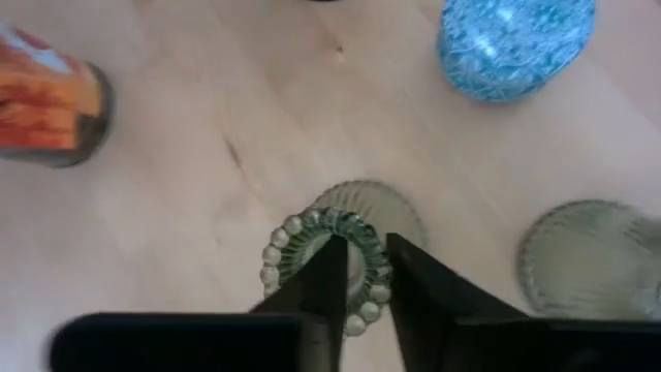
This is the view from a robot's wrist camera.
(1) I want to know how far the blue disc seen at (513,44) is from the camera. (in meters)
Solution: 0.144
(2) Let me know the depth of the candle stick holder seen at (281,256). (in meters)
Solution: 0.106
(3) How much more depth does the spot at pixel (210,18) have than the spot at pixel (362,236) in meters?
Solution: 0.118
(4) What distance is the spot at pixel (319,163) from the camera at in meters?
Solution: 0.193
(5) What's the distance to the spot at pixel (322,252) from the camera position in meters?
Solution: 0.088
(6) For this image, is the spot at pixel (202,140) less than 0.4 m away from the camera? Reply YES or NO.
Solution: YES
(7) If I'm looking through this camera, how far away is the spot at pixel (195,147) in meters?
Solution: 0.208
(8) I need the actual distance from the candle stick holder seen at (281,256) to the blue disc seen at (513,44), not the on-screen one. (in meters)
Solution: 0.132
